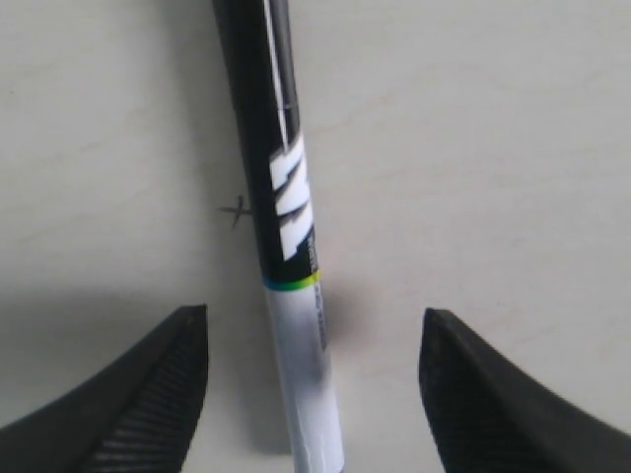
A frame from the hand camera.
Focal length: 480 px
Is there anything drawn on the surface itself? Yes, there's a small dark mark shaped like a cross or plus sign.
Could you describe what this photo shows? A black and white marker-like stick lies on a pale surface, running from the top of the view to the bottom. Two dark, blurry gripper fingers sit on either side of its lower end. A small dark cross is marked on the surface beside it.
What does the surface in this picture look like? It's a flat, pale greyish-beige surface with faint streaks, a bit like light wood.
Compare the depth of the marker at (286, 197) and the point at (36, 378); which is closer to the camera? marker at (286, 197)
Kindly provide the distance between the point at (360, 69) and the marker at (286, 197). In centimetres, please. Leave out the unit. 3.4
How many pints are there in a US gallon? There are eight pints in a US gallon.
